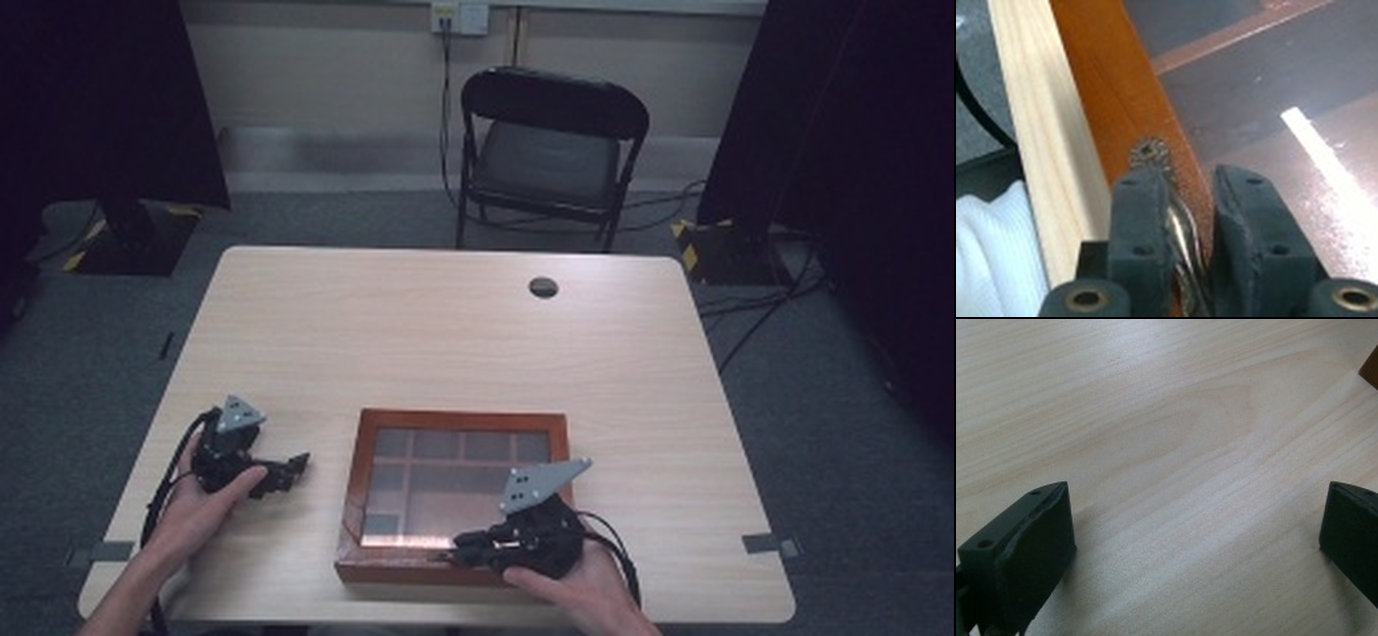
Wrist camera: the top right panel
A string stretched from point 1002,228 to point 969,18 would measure 138.4 centimeters.
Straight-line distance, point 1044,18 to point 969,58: 123.4 centimeters.
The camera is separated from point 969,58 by 141.6 centimeters.
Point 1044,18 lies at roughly 28.5 centimeters from the camera.
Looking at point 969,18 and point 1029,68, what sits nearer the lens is point 1029,68.
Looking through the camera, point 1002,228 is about 29.3 centimeters away.
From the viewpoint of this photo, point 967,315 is 26.5 centimeters away.
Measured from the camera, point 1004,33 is 28.6 centimeters away.
